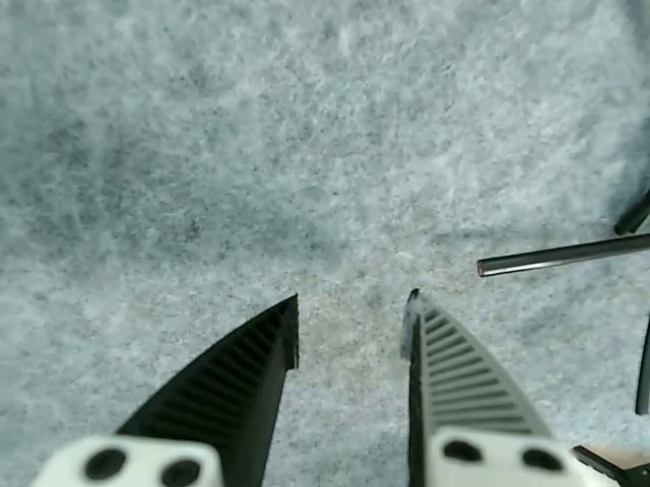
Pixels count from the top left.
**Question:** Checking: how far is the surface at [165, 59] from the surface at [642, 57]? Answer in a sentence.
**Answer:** The surface at [642, 57] lies at a distance from the surface at [165, 59] of about 0.115 m.

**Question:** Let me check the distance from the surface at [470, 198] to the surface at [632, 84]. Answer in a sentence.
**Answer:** The vector from the surface at [470, 198] to the surface at [632, 84] has a length of 0.048 m.

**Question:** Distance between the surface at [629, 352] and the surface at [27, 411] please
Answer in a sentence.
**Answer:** The direct distance between the surface at [629, 352] and the surface at [27, 411] works out to 0.227 m.

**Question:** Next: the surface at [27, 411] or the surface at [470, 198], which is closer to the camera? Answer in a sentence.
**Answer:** The nearer to the camera, of the surface at [27, 411] and the surface at [470, 198], is the surface at [470, 198].

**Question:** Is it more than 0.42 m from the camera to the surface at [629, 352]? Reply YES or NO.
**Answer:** NO.

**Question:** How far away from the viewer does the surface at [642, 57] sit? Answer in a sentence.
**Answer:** Relative to the camera, the surface at [642, 57] sits at a depth of 0.113 m.

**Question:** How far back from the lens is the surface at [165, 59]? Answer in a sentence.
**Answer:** By my estimate, the surface at [165, 59] is 0.102 m from the camera.

